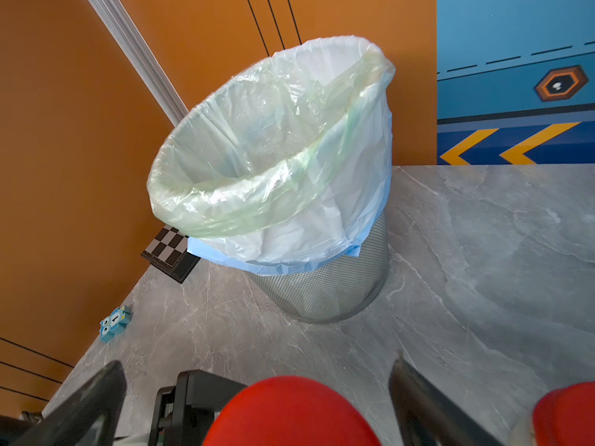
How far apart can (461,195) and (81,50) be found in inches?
31.68

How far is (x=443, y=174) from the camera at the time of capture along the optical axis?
1.700 ft

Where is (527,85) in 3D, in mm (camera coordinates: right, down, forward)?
(316, -179, 426)

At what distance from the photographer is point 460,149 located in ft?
1.710

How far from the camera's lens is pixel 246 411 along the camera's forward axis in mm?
87

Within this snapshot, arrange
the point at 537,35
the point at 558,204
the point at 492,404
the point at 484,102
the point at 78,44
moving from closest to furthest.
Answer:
the point at 492,404, the point at 537,35, the point at 558,204, the point at 484,102, the point at 78,44

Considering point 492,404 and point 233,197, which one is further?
point 492,404

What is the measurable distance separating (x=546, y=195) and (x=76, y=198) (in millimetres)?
848

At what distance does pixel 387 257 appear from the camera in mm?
428

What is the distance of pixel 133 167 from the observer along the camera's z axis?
24.96 inches

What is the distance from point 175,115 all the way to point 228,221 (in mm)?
654

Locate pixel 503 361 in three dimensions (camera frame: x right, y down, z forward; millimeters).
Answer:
(219, 141, 328)

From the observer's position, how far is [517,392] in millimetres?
309

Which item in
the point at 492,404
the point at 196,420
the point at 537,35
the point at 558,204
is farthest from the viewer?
the point at 558,204

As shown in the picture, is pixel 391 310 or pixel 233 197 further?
pixel 391 310

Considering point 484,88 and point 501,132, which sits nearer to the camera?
point 484,88

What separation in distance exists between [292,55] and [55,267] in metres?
0.610

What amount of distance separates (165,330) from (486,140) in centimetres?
66.2

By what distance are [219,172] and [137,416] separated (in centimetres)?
40.2

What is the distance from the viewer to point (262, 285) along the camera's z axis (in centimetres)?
37.9

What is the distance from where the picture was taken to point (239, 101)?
1.290 ft

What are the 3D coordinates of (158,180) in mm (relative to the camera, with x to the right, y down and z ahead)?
(-146, -42, 259)

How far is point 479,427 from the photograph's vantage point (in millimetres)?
73
